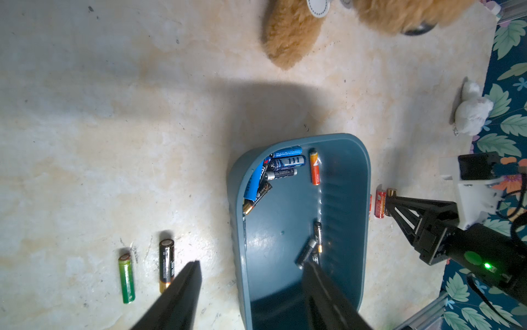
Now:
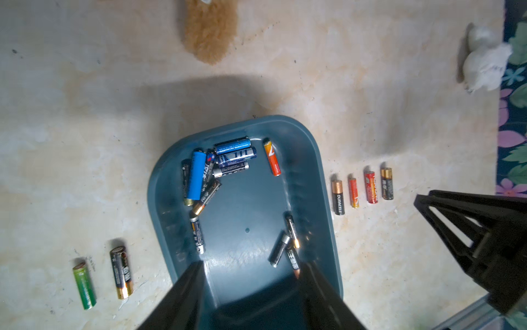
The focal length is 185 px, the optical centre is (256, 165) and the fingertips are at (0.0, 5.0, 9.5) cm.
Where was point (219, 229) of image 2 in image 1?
[259, 230]
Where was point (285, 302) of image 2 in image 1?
[302, 302]
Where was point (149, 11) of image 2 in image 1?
[234, 0]
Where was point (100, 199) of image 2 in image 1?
[155, 188]
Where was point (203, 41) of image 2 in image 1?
[288, 48]
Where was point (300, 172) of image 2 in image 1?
[340, 185]
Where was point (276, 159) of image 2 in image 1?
[318, 169]
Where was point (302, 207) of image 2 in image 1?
[332, 215]
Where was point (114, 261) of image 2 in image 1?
[164, 255]
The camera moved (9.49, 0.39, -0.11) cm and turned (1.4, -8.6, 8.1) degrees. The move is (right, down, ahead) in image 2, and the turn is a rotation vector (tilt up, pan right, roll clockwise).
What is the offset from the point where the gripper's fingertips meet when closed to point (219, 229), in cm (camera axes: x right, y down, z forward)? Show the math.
Match in image 1: (259, 230)
Lens distortion: small
With the camera's turn undone = (259, 230) rotated by (-1.4, 8.6, -8.1) degrees = (297, 233)
Disparity in x = 297 - 219 = 78 px
Pixels from centre = 297 - 256 = 41 px
Depth = (focal length · move right - pixels from centre · move ahead) / disparity = (185 · 9.49 - 41 · (-0.11)) / 78 = (1755.65 - (-4.51)) / 78 = 1760.16 / 78 = 22.6 cm
Right of the camera ≈ -4.6 cm
Down from the camera ≈ 7.3 cm
Offset = (right, down, depth) - fingertips = (-4.6, 7.3, 22.6) - (0.0, 5.0, 9.5) = (-4.6, 2.3, 13.1) cm
If I closed now, would that point be between the fingertips? no
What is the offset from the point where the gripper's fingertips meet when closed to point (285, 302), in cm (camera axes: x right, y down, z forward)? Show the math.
Match in image 1: (302, 302)
Lens distortion: small
With the camera's turn undone = (302, 302) rotated by (-1.4, 8.6, -8.1) degrees = (355, 307)
Disparity in x = 355 - 285 = 70 px
Pixels from centre = 355 - 256 = 99 px
Depth = (focal length · move right - pixels from centre · move ahead) / disparity = (185 · 9.49 - 99 · (-0.11)) / 70 = (1755.65 - (-10.89)) / 70 = 1766.54 / 70 = 25.2 cm
Right of the camera ≈ 4.0 cm
Down from the camera ≈ 17.5 cm
Offset = (right, down, depth) - fingertips = (4.0, 17.5, 25.2) - (0.0, 5.0, 9.5) = (4.0, 12.5, 15.7) cm
If I closed now, would that point be between the fingertips? no
